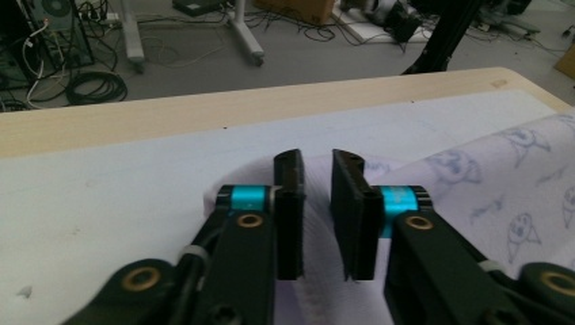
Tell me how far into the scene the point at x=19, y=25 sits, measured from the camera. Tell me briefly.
It's roughly 105 cm from the lens.
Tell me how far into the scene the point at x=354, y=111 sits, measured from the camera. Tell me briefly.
It's roughly 28 cm from the lens.
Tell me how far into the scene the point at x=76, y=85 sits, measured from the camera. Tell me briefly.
It's roughly 119 cm from the lens.
